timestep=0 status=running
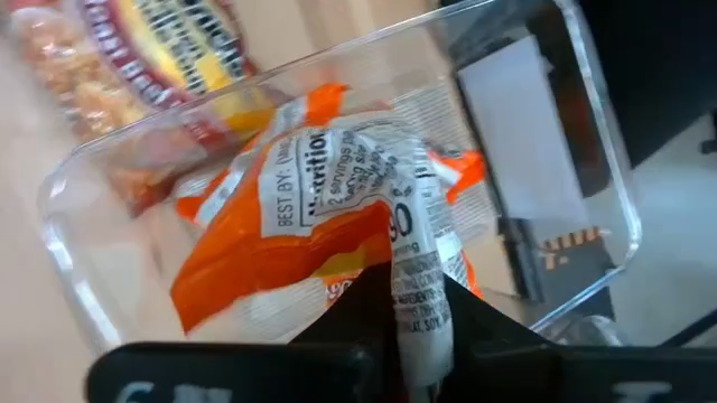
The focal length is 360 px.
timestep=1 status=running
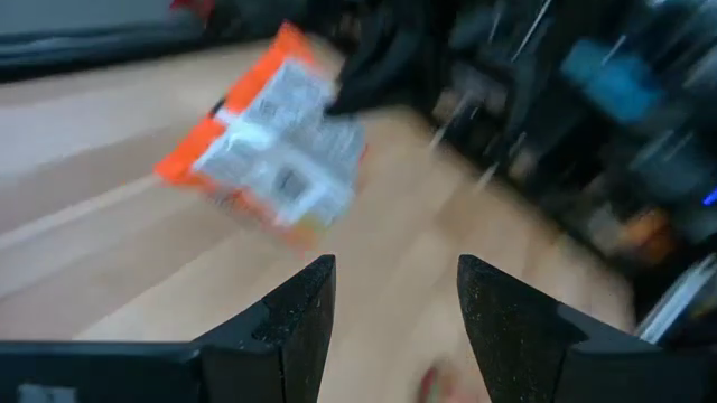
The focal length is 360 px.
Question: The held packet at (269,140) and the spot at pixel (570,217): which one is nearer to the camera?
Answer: the held packet at (269,140)

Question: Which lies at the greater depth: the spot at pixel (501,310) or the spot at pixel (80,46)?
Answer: the spot at pixel (80,46)

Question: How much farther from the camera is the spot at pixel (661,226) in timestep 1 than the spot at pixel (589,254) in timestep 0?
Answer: 37.0 cm

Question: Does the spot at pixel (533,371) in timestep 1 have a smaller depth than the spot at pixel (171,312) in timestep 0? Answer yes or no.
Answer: yes

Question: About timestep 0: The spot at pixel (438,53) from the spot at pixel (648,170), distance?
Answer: 162.6 cm

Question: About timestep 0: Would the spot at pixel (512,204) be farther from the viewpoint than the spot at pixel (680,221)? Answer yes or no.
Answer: no

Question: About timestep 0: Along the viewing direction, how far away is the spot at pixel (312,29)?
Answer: 23.9 cm

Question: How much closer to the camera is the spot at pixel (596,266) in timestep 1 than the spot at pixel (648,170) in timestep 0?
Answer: 87.3 cm

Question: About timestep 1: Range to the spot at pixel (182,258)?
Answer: 29.9 cm

